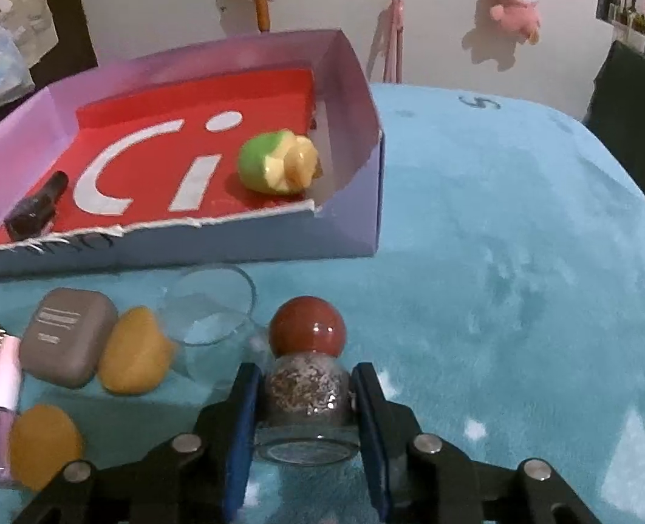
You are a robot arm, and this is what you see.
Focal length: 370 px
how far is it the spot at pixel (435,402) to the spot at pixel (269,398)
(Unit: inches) ~2.6 inches
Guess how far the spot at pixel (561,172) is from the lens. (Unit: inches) ~9.5 inches
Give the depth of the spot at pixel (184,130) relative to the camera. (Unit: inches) ~11.7 inches
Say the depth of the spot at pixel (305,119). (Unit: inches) ~11.3 inches
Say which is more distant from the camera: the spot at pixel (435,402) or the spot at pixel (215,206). the spot at pixel (215,206)
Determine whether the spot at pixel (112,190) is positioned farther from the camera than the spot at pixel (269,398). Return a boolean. true
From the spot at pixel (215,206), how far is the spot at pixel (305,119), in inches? ~4.7 inches
